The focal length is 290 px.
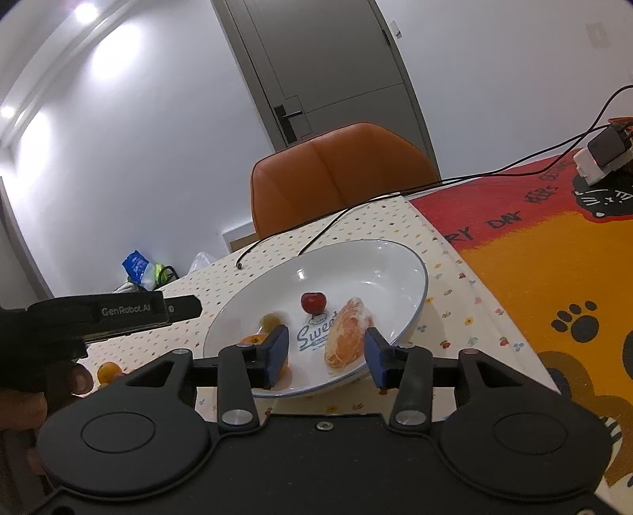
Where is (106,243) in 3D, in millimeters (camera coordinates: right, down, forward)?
(-1693, -143, 1822)

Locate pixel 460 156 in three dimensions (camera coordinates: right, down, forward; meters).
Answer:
(0.675, -0.529, 1.306)

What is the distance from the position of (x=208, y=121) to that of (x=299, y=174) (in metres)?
1.24

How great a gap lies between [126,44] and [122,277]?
5.784 feet

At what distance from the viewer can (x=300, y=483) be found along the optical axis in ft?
0.13

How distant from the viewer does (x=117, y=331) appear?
12.5 cm

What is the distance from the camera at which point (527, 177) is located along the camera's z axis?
40.2 cm

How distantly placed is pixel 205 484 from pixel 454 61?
1.33m

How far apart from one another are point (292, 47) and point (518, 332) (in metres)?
1.79

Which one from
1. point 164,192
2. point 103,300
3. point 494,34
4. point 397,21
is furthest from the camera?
point 164,192

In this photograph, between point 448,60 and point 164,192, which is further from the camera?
point 164,192

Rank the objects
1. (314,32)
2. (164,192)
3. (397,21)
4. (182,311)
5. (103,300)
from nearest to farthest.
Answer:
(103,300) → (182,311) → (397,21) → (314,32) → (164,192)

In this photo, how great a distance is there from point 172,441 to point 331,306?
25.4 centimetres

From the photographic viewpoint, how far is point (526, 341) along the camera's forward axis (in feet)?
0.53

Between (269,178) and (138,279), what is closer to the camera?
(269,178)

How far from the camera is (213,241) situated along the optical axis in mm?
1853

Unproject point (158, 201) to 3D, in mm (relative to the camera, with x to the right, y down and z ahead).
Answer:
(-1114, -402, 1726)

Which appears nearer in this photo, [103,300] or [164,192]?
[103,300]

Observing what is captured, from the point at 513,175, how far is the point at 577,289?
30.8 centimetres

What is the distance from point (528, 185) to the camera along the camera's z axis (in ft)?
1.25

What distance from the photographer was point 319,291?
322 mm

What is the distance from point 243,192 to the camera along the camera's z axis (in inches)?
68.39

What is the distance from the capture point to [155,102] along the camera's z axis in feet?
4.77
